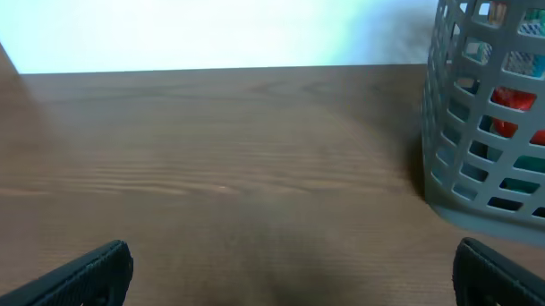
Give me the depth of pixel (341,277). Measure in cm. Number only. 24.3
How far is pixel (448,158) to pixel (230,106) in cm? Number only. 32.8
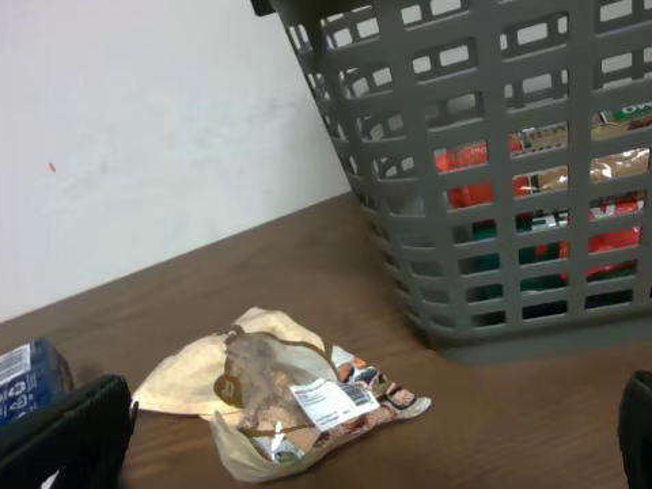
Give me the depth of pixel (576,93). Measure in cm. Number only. 18.2
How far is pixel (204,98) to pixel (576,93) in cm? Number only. 46.9
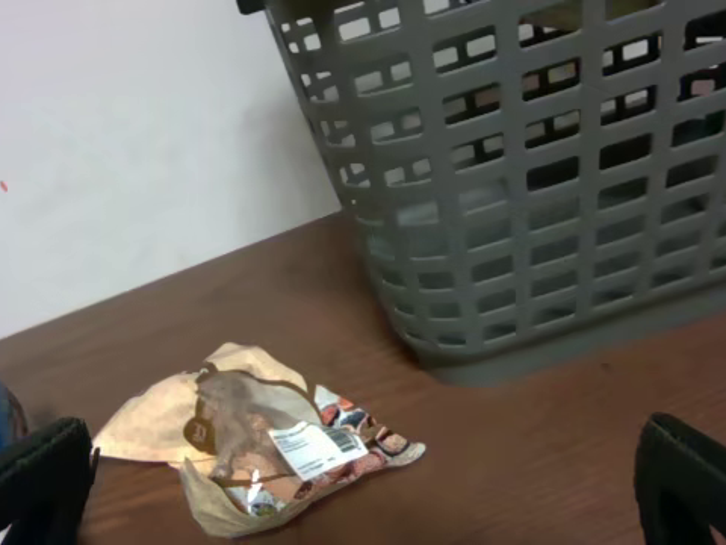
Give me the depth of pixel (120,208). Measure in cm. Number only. 55.8
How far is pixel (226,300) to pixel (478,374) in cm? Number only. 29.6
